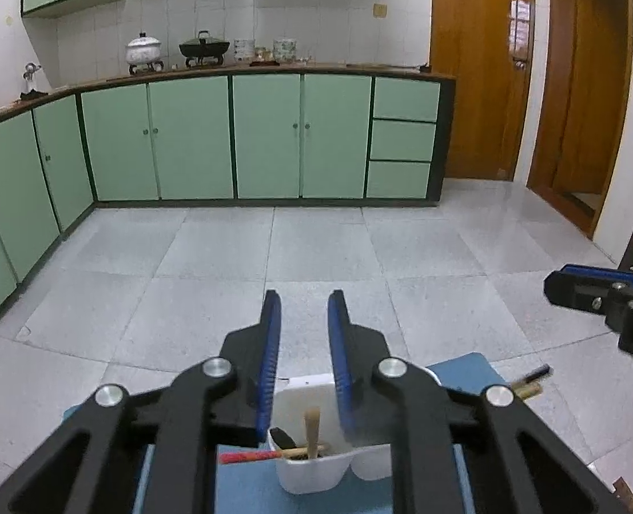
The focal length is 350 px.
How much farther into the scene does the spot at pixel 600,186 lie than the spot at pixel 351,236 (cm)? 68
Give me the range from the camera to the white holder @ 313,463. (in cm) 24
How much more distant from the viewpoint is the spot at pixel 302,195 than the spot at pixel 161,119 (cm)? 30
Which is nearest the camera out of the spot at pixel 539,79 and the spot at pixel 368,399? spot at pixel 368,399
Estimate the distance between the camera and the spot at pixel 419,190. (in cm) 197
